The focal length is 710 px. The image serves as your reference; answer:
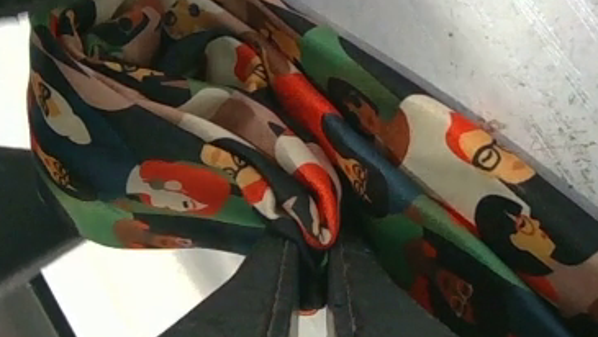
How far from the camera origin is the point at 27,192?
0.181 metres

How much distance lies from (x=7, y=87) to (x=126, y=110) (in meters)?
0.186

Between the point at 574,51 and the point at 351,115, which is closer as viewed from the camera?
the point at 574,51

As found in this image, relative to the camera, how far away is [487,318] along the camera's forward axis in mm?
118

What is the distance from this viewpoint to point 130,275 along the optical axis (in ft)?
0.875

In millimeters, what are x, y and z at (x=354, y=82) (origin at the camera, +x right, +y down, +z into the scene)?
(10, -16, 128)

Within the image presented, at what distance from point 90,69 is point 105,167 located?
0.062ft

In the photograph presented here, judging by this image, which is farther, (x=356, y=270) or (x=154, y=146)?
(x=154, y=146)

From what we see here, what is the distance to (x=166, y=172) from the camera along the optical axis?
0.445 feet

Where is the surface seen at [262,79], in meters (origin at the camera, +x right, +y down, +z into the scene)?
(-0.007, -0.018, 0.140)

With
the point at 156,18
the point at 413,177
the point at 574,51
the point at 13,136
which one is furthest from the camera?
the point at 13,136

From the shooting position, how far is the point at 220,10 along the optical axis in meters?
0.143

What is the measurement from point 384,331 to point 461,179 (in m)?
0.039

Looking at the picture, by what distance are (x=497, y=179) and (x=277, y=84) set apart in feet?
0.159

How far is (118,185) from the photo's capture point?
140mm

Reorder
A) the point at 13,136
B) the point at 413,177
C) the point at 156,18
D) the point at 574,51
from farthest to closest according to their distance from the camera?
the point at 13,136 > the point at 156,18 > the point at 413,177 > the point at 574,51

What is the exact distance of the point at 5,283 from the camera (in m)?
0.167

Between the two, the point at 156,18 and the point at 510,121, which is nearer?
the point at 510,121

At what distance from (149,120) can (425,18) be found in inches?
2.09

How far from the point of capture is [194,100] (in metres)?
0.133

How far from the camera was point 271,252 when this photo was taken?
0.397ft

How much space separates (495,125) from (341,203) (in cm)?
3.4

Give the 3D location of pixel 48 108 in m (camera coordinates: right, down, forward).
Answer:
(-0.048, -0.012, 0.139)
